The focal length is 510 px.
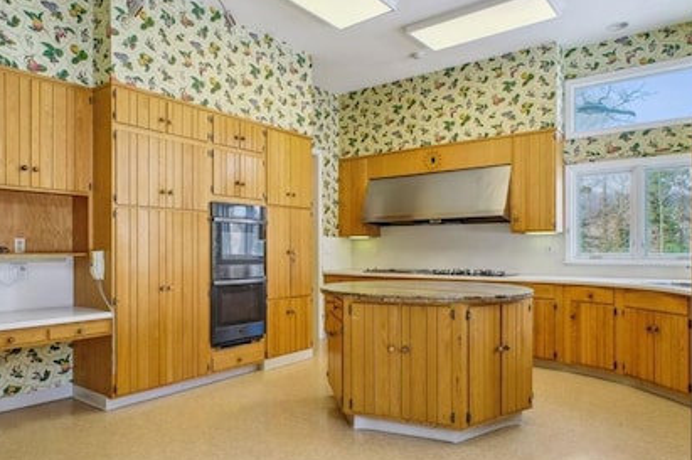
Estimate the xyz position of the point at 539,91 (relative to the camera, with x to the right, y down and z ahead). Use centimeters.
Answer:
(197, -140, 563)

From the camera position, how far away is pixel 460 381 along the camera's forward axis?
3.06 meters

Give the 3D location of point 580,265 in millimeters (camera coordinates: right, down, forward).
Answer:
(2441, 389, 5608)

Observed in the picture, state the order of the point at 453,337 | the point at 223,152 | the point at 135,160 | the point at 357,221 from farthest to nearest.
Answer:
1. the point at 357,221
2. the point at 223,152
3. the point at 135,160
4. the point at 453,337

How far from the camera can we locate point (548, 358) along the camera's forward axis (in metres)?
5.13

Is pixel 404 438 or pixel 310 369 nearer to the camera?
pixel 404 438

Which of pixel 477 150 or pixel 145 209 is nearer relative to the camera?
pixel 145 209

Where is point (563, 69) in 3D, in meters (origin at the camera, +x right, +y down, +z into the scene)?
(2.26, -1.66, 5.78)

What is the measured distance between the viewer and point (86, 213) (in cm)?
390

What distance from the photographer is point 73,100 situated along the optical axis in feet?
12.6

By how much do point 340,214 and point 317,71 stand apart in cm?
185

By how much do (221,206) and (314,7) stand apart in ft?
5.99

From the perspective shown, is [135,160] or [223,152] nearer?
[135,160]

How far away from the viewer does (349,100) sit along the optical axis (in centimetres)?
721

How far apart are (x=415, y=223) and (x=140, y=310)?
145 inches

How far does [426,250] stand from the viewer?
21.7 ft

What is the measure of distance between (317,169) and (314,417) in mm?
3880

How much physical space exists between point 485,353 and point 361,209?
3852 millimetres

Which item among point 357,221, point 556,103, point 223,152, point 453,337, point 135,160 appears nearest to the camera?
point 453,337

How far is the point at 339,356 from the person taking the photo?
350 centimetres

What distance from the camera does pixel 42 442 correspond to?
2.96 meters

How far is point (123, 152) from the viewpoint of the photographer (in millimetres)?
3828

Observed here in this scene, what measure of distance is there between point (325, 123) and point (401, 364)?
452 centimetres
